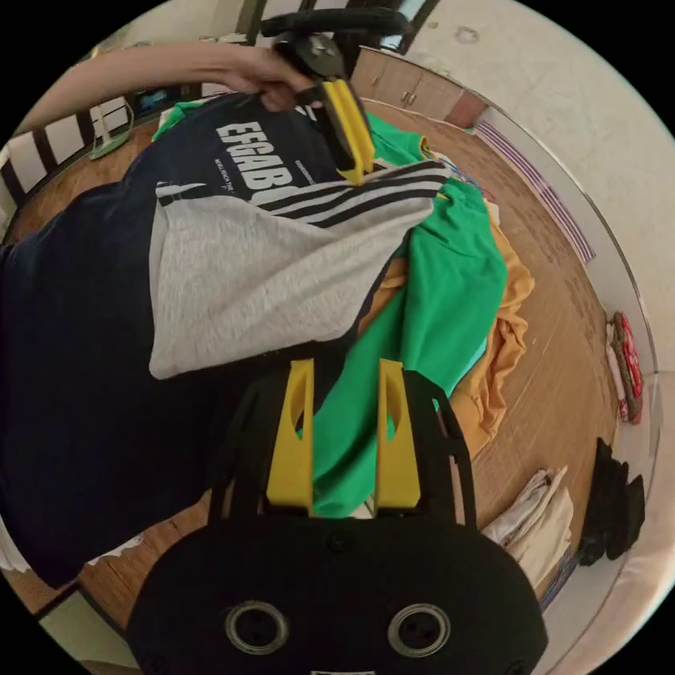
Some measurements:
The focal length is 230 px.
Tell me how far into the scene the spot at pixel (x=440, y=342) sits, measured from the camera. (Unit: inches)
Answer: I'd estimate 9.9 in.
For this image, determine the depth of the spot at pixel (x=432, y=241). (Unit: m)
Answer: Close to 0.273 m.
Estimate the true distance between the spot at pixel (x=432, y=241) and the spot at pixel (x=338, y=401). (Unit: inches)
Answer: About 9.2 in, straight-line.
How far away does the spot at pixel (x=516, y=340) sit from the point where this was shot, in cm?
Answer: It's 33.4 cm away.
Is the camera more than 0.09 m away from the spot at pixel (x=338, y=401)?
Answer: Yes.
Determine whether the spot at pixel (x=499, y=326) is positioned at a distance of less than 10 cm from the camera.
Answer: No.
